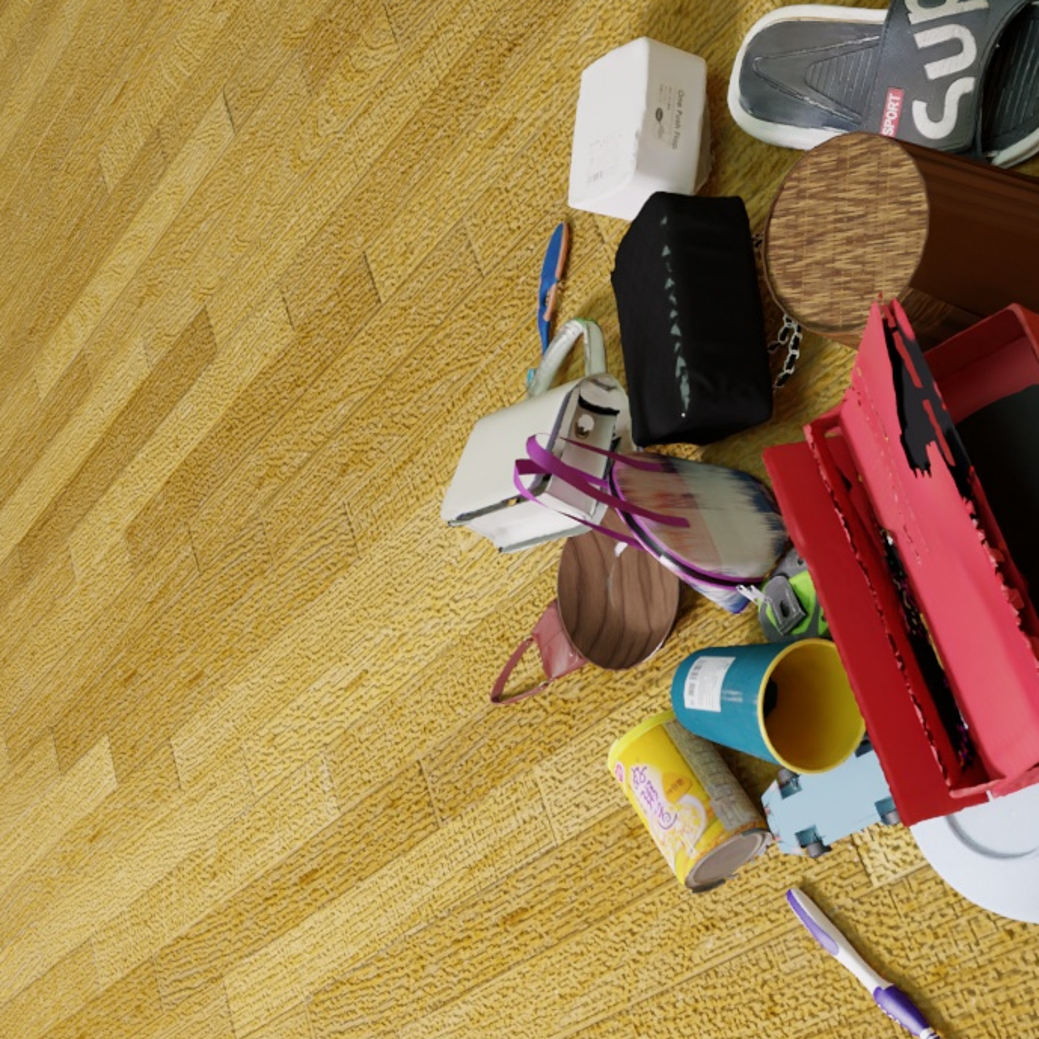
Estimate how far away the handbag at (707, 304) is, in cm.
91.9
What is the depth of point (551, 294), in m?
1.05
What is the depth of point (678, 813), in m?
0.87
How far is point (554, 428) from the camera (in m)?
0.96
